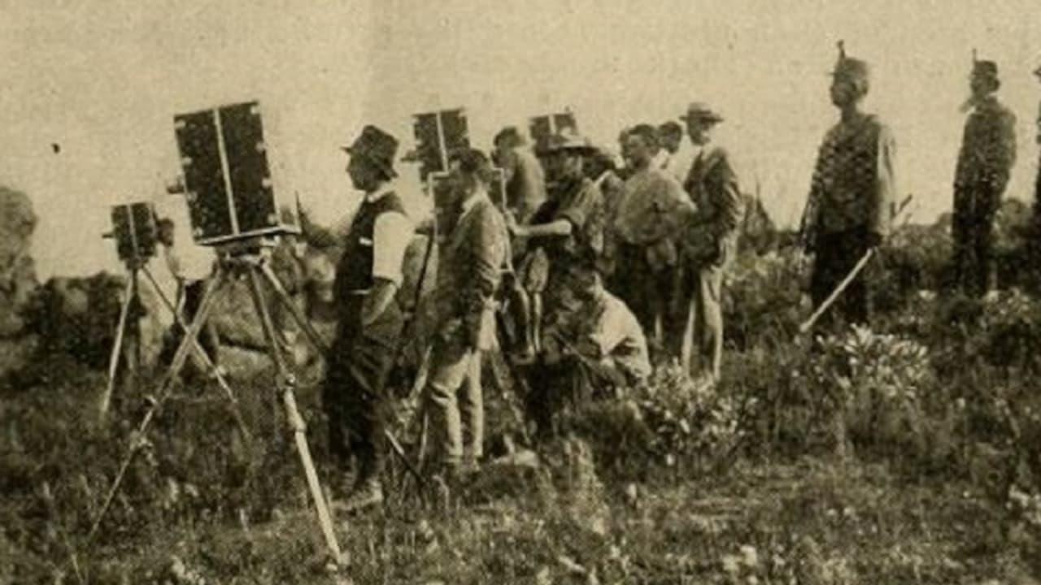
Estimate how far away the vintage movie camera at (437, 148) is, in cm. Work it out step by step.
Edges: (424, 113), (424, 180)
True span ≈ 35.6 cm
Span in pixels = 180 - 113 = 67 px
Focal length ≈ 1610 px
Distance = focal length · true span / span in pixels = 1610 · 35.6 / 67 = 855.5 cm
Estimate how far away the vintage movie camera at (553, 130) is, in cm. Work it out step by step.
Edges: (530, 136), (576, 122)
True span ≈ 28.5 cm
Span in pixels = √((576 - 530)² + (136 - 122)²) = 48 px
Distance = focal length · true span / span in pixels = 1610 · 28.5 / 48 = 955.9 cm
